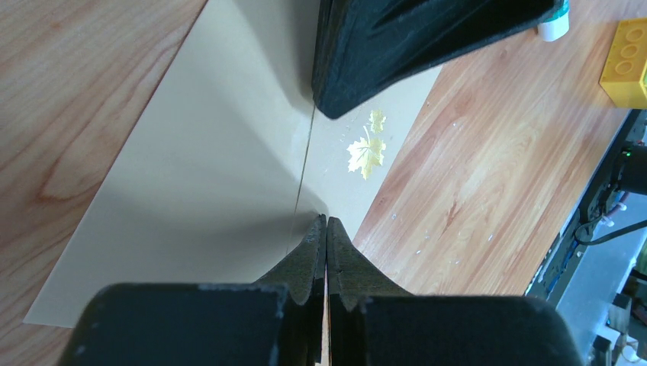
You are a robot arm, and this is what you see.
Prompt: What is the lateral distance, with direction, from the gripper tips to the yellow studded block near 626,66?
1: 0.294 m to the left
2: 0.294 m to the right
Response: 2

Prompt: Estimate how much forward motion is left before the fingertips draw level with the yellow studded block near 626,66.
1: 0.216 m
2: 0.144 m
3: 0.096 m
Response: 1

